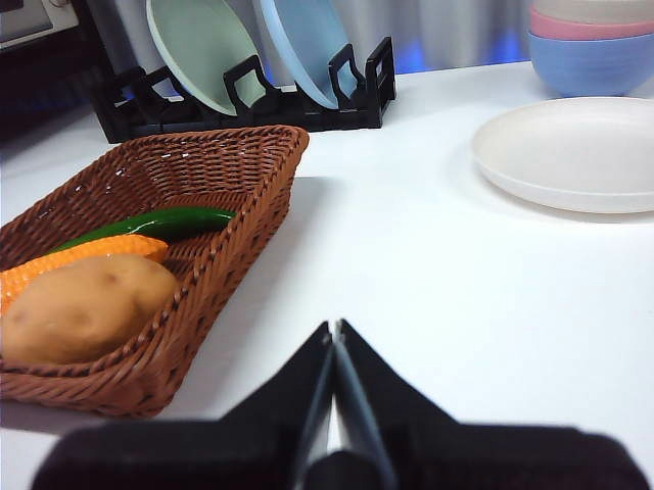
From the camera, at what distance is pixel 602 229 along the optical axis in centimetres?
32.0

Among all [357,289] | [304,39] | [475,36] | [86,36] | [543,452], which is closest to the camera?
[543,452]

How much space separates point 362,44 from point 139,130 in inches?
14.32

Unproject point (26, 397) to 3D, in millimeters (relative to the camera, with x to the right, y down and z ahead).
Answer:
(-140, 70, 208)

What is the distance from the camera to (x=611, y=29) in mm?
434

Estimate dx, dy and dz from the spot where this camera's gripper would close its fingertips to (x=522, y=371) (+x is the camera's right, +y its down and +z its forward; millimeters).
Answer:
(95, 39, 101)

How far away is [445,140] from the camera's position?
0.496m

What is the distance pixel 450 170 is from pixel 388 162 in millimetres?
67

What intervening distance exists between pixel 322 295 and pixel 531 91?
0.434 m

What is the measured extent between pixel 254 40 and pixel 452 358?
2.208 feet

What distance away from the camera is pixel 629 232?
0.312m

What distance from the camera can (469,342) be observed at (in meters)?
0.255

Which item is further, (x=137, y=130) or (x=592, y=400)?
(x=137, y=130)

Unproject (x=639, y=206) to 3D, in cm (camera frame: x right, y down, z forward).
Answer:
(20.2, -2.5, 30.8)

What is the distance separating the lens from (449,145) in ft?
1.588

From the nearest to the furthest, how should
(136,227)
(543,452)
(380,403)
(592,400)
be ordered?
1. (543,452)
2. (380,403)
3. (592,400)
4. (136,227)

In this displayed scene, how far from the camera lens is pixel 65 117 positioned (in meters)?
0.835

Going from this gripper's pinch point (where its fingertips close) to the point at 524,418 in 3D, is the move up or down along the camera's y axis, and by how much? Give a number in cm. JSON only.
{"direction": "down", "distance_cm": 5.5}

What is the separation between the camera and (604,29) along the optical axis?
0.436 metres

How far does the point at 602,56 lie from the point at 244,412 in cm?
51.0

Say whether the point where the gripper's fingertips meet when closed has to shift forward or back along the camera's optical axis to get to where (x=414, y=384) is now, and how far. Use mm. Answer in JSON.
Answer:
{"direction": "forward", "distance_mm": 105}

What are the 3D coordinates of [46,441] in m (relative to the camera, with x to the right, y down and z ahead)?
(-0.153, 0.105, 0.244)

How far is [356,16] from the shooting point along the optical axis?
712mm

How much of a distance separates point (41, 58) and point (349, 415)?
2.746 ft

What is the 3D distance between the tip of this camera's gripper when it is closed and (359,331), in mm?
147

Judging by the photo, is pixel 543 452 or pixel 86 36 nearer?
pixel 543 452

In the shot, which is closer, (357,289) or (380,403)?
(380,403)
